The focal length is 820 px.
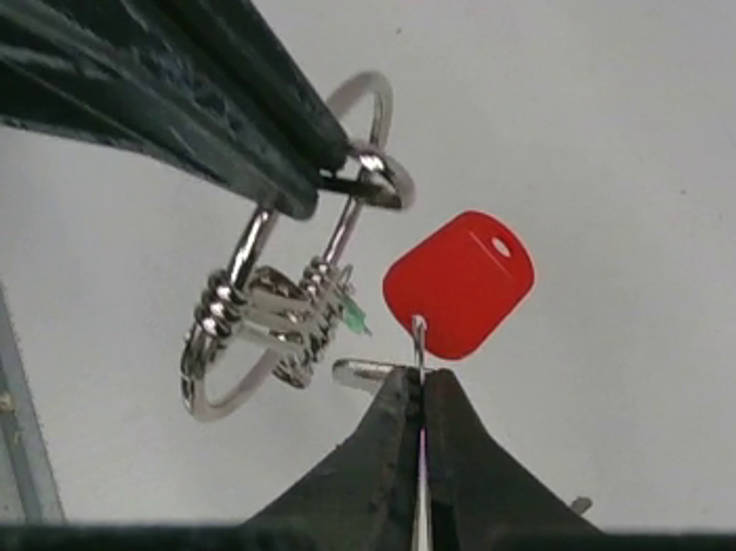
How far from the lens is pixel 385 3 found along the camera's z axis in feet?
1.779

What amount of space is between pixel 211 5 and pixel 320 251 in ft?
1.206

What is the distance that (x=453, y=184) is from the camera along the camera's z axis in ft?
1.631

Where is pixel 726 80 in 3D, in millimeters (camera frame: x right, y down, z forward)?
(239, -130, 529)

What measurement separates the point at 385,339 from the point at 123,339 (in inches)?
5.66

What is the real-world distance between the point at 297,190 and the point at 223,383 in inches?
13.29

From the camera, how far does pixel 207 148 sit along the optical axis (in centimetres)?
12.4

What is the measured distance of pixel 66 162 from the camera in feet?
1.626

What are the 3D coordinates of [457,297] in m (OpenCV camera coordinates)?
(0.017, 0.004, 0.158)

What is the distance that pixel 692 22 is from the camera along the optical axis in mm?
544

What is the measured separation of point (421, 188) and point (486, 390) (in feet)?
0.422

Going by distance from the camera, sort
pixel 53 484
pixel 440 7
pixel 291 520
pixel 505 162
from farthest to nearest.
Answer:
pixel 440 7
pixel 505 162
pixel 53 484
pixel 291 520

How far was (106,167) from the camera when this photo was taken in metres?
0.495

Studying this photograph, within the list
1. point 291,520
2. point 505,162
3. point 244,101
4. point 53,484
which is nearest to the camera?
point 291,520

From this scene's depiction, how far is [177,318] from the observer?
0.463m

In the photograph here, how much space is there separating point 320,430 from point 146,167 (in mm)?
189

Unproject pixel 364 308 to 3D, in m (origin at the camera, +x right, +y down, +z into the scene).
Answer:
(-0.001, 0.019, 0.468)

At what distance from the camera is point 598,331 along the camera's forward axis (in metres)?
0.467

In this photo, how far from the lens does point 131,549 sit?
0.113 ft

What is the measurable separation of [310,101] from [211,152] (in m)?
0.017

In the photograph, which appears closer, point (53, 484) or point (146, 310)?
point (53, 484)

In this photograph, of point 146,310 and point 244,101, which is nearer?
point 244,101

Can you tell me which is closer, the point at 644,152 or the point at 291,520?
the point at 291,520
